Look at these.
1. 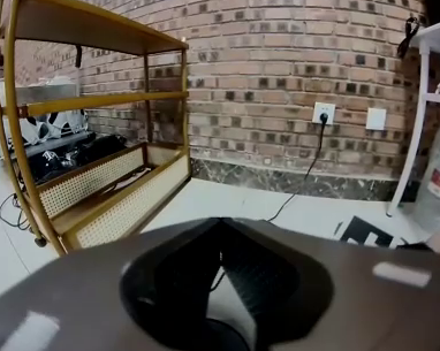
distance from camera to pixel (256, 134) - 30.6 inches
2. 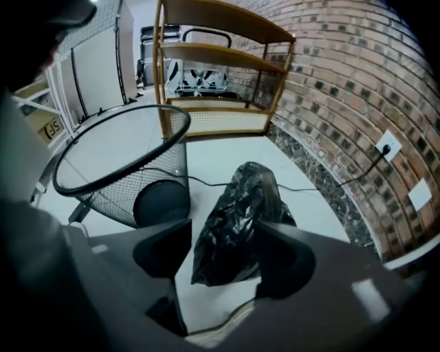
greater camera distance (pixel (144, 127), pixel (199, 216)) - Pixel (144, 127)
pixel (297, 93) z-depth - 17.0 inches
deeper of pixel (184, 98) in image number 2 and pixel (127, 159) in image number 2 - Pixel (184, 98) in image number 2
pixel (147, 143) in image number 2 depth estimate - 20.3 inches
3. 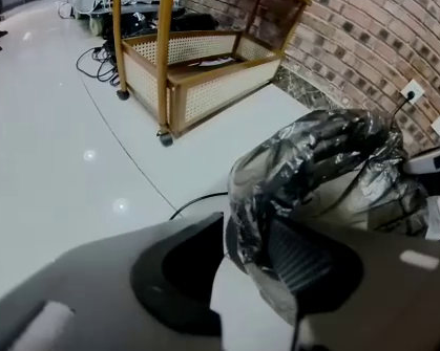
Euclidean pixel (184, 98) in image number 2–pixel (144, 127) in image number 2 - 14.8 inches
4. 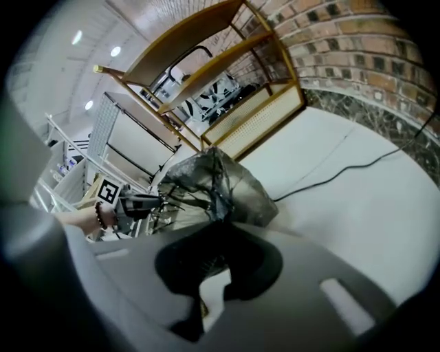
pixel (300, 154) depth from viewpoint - 14.6 inches
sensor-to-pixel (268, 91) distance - 24.0 inches
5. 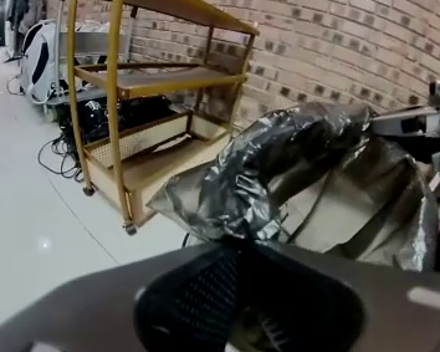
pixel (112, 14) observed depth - 9.4 inches
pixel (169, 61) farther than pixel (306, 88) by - 11.3 inches
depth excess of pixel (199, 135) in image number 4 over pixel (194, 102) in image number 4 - 19.7 inches
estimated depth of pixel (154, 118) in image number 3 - 18.2 inches
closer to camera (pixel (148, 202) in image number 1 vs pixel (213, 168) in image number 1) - Pixel (148, 202) in image number 1
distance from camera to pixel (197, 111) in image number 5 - 41.1 inches
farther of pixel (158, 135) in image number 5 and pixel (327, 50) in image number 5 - Pixel (158, 135) in image number 5
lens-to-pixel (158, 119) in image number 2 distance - 29.2 inches
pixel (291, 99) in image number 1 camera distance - 25.9 inches
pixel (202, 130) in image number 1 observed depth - 33.3 inches
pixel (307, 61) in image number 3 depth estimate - 22.4 inches
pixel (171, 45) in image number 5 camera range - 38.1 inches
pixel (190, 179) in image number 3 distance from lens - 16.0 inches
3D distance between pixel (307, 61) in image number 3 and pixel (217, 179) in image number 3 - 28.3 inches
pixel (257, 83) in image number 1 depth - 26.3 inches
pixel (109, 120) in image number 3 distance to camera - 16.7 inches
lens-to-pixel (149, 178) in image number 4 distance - 87.6 inches
